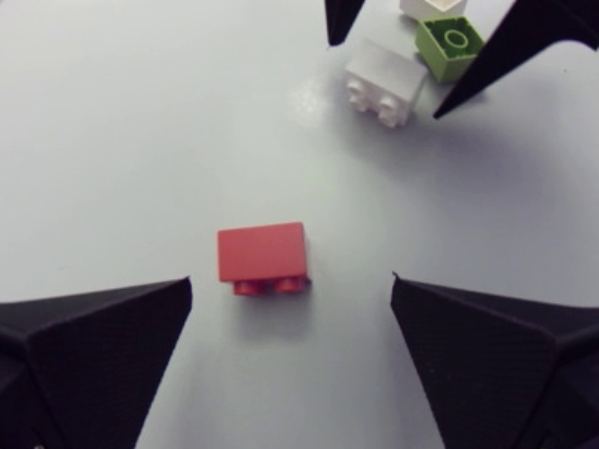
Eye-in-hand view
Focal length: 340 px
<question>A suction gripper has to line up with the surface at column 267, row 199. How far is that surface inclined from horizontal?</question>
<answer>0°</answer>
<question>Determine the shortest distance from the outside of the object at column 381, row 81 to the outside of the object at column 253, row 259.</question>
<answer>0.06 meters</answer>
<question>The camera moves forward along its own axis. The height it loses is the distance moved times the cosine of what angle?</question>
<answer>15°</answer>
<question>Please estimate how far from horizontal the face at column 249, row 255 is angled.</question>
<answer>2°</answer>
